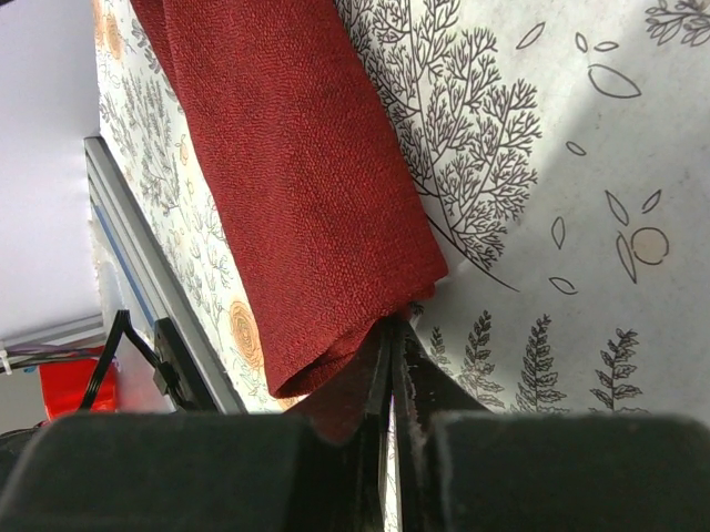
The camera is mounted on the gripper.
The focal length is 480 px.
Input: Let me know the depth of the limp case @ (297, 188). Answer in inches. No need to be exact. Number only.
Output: 5
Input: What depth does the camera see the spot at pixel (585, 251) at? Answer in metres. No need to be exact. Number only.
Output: 0.10
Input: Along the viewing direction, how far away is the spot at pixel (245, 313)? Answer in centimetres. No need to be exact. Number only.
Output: 26
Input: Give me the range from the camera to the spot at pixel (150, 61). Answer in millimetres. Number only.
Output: 284
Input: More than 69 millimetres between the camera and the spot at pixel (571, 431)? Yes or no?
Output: no
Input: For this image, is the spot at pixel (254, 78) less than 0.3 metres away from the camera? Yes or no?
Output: yes
